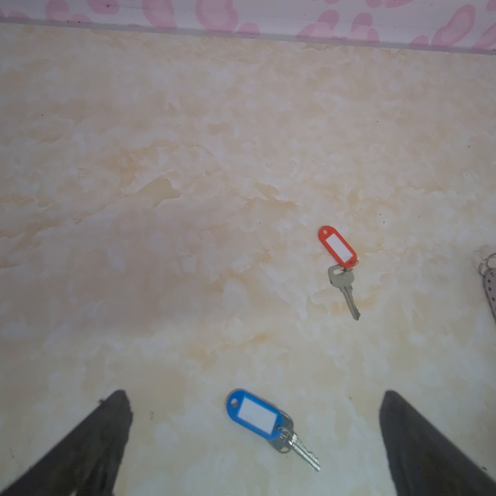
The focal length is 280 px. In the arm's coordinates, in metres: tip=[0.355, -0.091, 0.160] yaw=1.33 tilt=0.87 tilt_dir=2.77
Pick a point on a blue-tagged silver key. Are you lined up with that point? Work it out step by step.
Blue-tagged silver key: pixel (263, 418)
Going straight down, the gripper lands at: (221, 386)
Gap right in the picture ≈ 0.034 m
Gap up in the picture ≈ -0.022 m
Picture right, in the arm's axes = (cos(yaw), sin(yaw)) = (cos(1.33), sin(1.33)) = (0.238, 0.971)
Picture up, in the arm's axes = (-sin(yaw), cos(yaw)) = (-0.971, 0.238)
Move = gap right * picture right + gap up * picture up = 0.034 * (0.238, 0.971) + (-0.022) * (-0.971, 0.238) = (0.029, 0.028) m
Goal = tip + move = (0.355, -0.091) + (0.029, 0.028) = (0.384, -0.063) m
Length of the move = sqrt(0.029^2 + 0.028^2) = 0.040 m
Lined up (within 0.02 m)? 0.040 >= 0.02, so no
